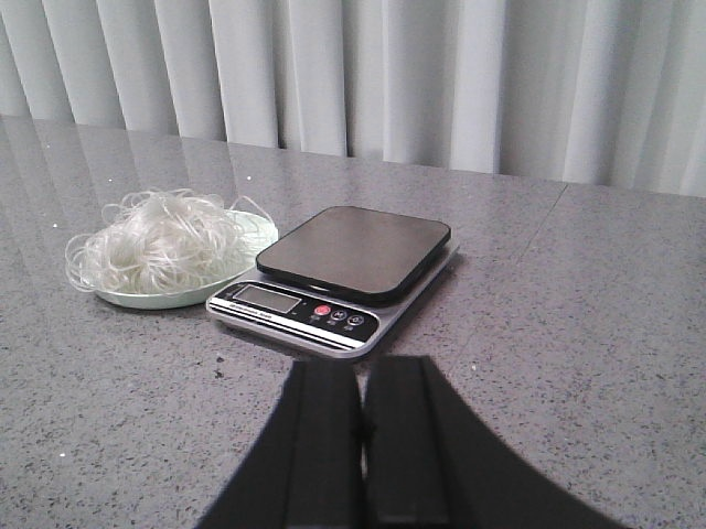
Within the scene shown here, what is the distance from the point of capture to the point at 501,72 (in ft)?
2.236

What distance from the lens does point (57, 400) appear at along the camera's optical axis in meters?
0.372

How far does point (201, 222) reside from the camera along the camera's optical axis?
48.8 cm

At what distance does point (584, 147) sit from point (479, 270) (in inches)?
11.23

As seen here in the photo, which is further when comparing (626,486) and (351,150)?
(351,150)

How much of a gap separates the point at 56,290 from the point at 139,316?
11.0cm

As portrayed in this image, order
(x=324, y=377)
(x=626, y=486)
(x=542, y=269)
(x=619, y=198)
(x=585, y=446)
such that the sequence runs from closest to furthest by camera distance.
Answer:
1. (x=324, y=377)
2. (x=626, y=486)
3. (x=585, y=446)
4. (x=542, y=269)
5. (x=619, y=198)

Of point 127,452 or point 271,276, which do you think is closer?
point 127,452

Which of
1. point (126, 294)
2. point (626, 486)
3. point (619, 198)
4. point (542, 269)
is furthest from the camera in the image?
point (619, 198)

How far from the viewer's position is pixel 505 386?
0.361m

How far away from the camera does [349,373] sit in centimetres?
10.2

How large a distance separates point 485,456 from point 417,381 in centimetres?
2.5

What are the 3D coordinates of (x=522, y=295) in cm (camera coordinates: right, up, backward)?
(14.6, -3.7, -46.0)

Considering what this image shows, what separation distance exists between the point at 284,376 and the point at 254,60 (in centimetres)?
62.9

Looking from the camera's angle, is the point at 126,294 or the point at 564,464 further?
the point at 126,294

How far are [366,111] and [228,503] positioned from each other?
2.595 feet

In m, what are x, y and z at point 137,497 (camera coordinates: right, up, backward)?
(-0.115, -0.134, -0.298)

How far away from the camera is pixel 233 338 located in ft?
1.391

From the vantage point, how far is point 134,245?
17.94 inches

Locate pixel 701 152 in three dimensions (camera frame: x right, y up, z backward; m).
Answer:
(0.398, 0.112, -0.620)

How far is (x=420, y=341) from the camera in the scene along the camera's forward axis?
409 millimetres

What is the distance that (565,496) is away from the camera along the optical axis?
0.068 meters

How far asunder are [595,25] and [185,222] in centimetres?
49.7
